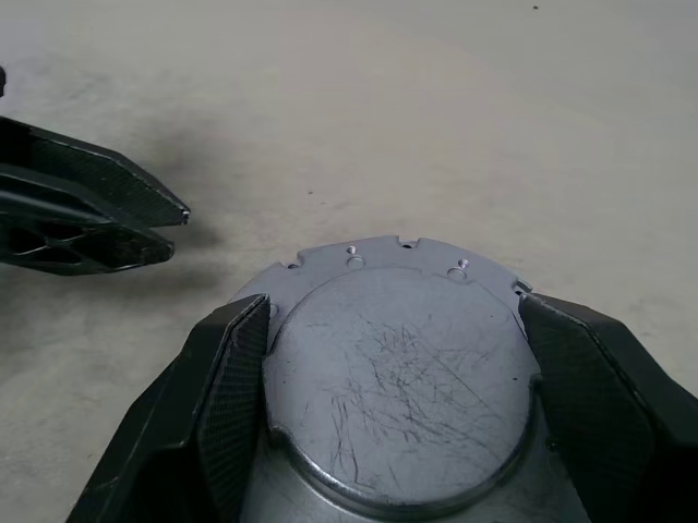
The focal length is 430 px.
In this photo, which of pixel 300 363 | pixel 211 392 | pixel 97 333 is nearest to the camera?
pixel 211 392

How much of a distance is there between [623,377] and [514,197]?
0.12 metres

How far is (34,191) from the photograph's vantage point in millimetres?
109

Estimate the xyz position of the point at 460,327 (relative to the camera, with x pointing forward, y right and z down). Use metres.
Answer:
(0.096, 0.026, 0.015)

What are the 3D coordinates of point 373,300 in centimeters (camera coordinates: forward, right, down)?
(10.2, 0.7, 0.9)

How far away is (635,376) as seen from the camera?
6.3 cm

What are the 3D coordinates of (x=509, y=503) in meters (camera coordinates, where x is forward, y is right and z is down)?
(0.074, 0.029, 0.042)

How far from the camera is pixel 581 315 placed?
80 millimetres

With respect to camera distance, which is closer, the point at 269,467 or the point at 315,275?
the point at 269,467

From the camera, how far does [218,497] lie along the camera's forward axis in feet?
0.21

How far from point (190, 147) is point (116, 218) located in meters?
0.09

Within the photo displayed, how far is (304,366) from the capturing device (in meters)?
0.09

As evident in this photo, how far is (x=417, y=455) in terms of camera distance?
7.7 centimetres

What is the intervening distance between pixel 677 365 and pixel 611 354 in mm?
78

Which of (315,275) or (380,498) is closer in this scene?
(380,498)

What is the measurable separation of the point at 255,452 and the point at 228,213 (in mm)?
104

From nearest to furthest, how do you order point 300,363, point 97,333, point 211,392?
1. point 211,392
2. point 300,363
3. point 97,333

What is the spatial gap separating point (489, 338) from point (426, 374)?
0.057 feet

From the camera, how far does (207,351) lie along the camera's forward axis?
71 mm

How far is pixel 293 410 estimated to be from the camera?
8.3cm

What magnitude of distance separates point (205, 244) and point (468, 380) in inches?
4.17

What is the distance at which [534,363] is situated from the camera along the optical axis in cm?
9.1

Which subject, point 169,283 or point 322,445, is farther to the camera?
point 169,283
